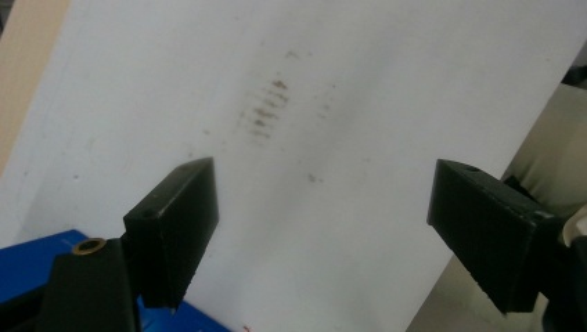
Weighing the spot at <20, 264> against the spot at <449, 273> for camera distance, the nearer is the spot at <20, 264>.
Seen from the camera, the spot at <74, 180> lies at a depth of 35.5 cm.
The direct distance between the spot at <375, 123> and the spot at <345, 15> works out to 11.2 cm.
In the comparison between the spot at <96, 197> and the spot at <499, 217>, the closer to the camera is the spot at <499, 217>.
By my estimate, the spot at <375, 123> is 30.0 cm from the camera.
